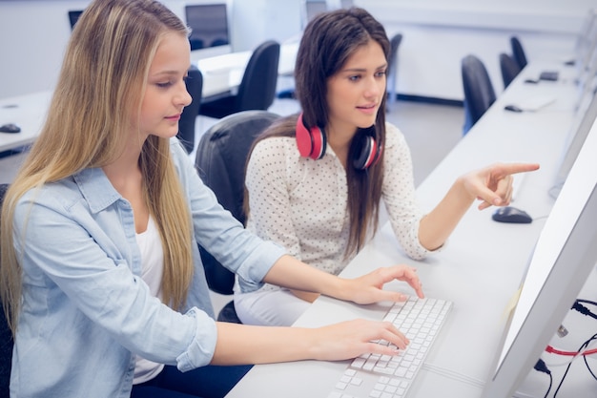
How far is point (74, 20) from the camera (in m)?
2.67
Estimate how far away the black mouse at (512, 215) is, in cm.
143.8
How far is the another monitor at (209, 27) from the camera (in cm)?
366.8
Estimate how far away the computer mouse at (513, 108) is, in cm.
268.4
